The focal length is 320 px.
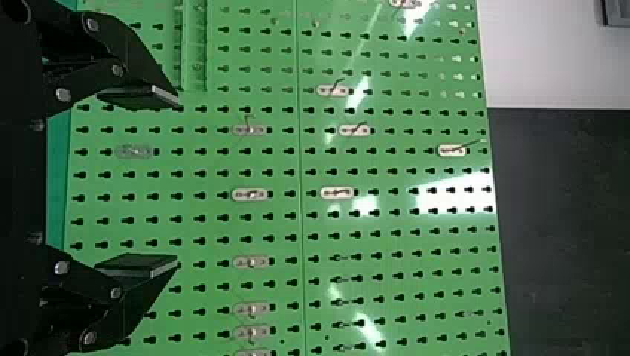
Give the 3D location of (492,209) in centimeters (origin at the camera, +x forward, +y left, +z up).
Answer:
(95.8, -53.6, -8.9)

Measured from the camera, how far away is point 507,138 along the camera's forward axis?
1.077 m

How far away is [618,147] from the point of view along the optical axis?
3.710ft

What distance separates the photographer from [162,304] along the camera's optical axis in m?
0.808

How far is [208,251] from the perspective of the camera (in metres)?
0.836

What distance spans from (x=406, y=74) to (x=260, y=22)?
0.458 meters

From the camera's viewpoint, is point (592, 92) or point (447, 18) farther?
point (592, 92)

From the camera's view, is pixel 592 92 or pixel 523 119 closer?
pixel 523 119

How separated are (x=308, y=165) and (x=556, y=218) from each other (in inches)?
34.25

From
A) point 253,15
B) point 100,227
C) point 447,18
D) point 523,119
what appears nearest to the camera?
point 100,227

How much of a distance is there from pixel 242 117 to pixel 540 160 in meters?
0.994

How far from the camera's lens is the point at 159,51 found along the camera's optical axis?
87.5 cm

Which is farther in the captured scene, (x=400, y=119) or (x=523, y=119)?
(x=523, y=119)

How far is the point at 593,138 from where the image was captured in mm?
1121

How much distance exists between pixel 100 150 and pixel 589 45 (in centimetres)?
169.8

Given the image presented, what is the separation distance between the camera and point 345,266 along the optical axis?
879 mm

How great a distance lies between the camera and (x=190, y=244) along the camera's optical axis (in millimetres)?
832

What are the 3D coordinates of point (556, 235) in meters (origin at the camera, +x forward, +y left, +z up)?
(1.068, -0.815, -0.185)

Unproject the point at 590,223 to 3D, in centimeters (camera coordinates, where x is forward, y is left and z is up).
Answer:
(108.9, -94.8, -14.8)

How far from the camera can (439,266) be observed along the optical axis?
3.003 ft

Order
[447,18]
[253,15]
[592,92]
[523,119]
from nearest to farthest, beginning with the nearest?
[253,15]
[447,18]
[523,119]
[592,92]

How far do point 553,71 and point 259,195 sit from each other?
1161mm

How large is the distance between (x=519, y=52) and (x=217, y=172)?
1.147 metres
